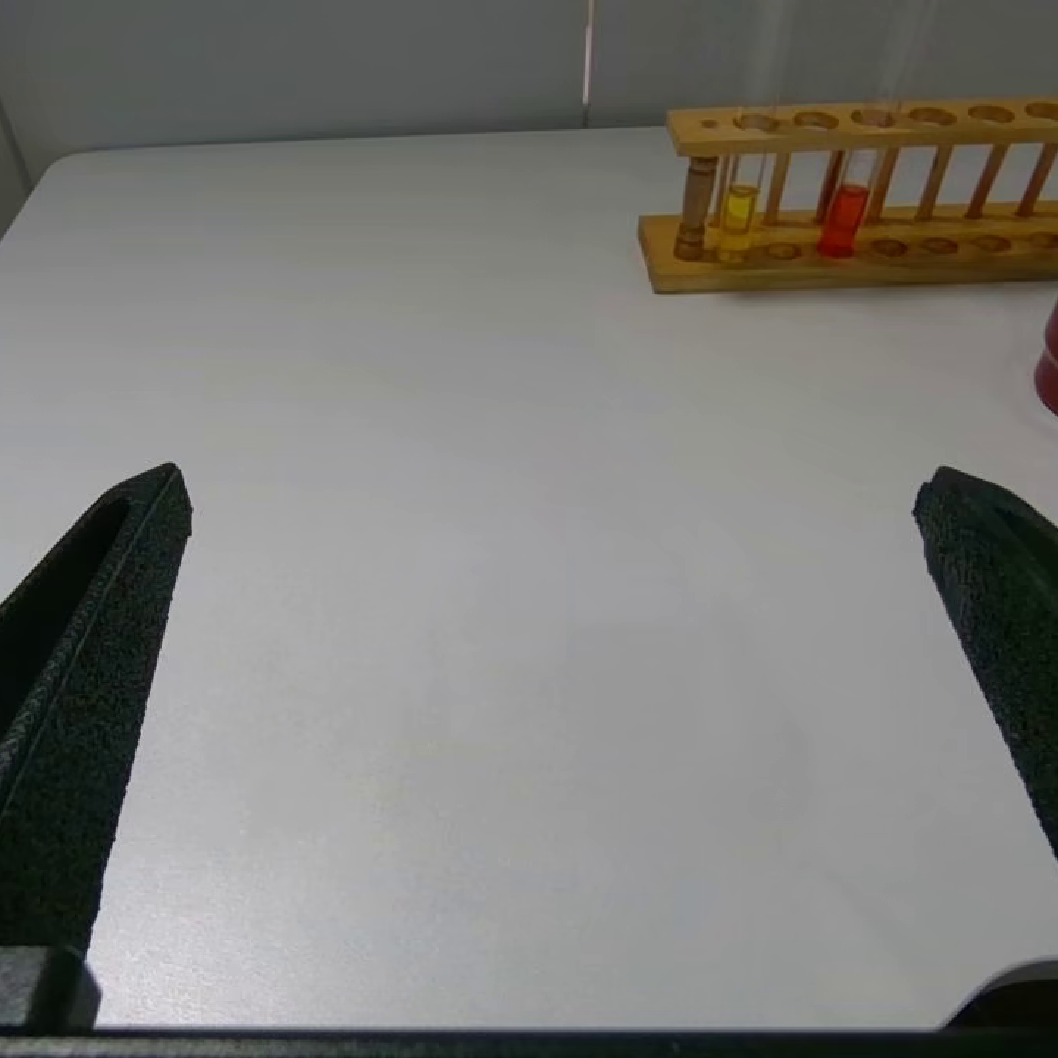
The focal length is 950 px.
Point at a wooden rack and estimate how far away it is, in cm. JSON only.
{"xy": [979, 240], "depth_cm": 52.5}
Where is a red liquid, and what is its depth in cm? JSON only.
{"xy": [848, 200], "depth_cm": 49.9}
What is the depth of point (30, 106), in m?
0.66
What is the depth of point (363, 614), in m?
0.37
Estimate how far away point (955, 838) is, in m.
0.30
